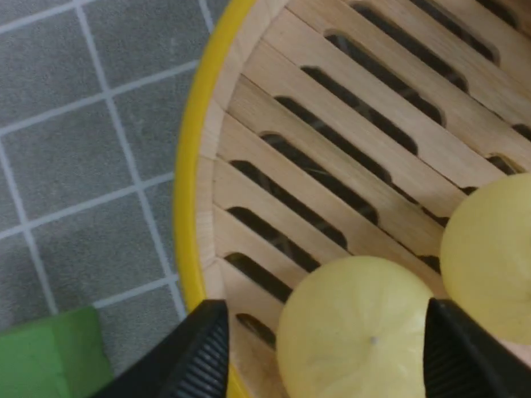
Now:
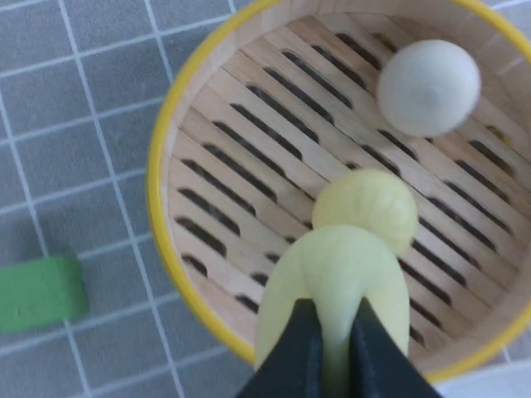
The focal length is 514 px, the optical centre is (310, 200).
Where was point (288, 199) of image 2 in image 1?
[396, 219]
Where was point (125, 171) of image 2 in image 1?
[154, 174]
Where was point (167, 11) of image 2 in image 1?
out of view
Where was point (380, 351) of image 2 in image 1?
on the gripper
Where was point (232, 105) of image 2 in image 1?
[303, 68]
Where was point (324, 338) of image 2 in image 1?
on the gripper
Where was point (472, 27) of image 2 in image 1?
out of view
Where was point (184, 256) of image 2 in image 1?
[238, 315]
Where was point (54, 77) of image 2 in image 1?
[47, 39]
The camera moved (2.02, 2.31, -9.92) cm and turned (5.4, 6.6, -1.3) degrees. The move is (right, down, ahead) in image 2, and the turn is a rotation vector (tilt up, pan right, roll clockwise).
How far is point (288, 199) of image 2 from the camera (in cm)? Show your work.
Match in image 1: (396, 219)
Lens distortion: small
Without the rotation = (396, 219) rotated by (-5.4, -6.6, 1.3) degrees = (335, 269)
Shift in y = 269 − 199 = 70 px
Pixels from centre = 269 − 200 = 69 px
Depth = (focal length × move down − pixels from centre × move ahead) ÷ shift = (514 × 2.31 − 69 × (-9.92)) ÷ 70 = (1187.34 − (-684.48)) ÷ 70 = 1871.82 ÷ 70 = 26.7 cm
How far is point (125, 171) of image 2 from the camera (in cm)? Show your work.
Match in image 1: (154, 174)
Lens distortion: small
Without the rotation = (154, 174) rotated by (-5.4, -6.6, 1.3) degrees = (87, 218)
Shift in y = 218 − 171 = 47 px
Pixels from centre = 218 − 200 = 18 px
Depth = (focal length × move down − pixels from centre × move ahead) ÷ shift = (514 × 2.31 − 18 × (-9.92)) ÷ 47 = (1187.34 − (-178.56)) ÷ 47 = 1365.9 ÷ 47 = 29.1 cm
